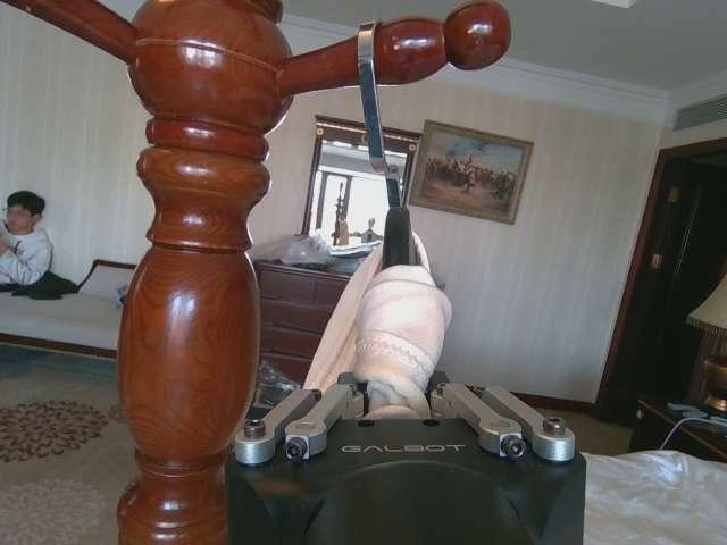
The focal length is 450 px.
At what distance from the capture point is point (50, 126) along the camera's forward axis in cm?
307.8

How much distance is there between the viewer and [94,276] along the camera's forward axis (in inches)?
124.35

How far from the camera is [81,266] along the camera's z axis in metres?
3.23

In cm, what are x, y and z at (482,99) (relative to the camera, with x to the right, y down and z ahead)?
(83.9, -128.8, 320.7)

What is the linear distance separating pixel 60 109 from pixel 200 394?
12.049ft

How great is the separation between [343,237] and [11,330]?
208.3 cm

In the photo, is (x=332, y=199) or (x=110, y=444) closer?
(x=110, y=444)

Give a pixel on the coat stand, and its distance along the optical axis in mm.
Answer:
(194,285), 246 mm

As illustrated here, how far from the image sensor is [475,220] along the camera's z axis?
3334 millimetres

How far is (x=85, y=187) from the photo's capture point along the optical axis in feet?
10.34

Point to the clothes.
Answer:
[392,329]

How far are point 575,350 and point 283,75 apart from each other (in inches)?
147.69

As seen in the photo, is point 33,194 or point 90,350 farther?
point 33,194

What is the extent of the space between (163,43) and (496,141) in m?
3.33

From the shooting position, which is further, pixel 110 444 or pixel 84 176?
pixel 84 176

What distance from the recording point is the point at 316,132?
3.12 metres

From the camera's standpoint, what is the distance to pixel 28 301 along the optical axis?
110.90 inches

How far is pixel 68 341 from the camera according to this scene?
2.56 metres

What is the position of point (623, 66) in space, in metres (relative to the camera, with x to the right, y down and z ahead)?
(1.704, -1.403, 2.937)
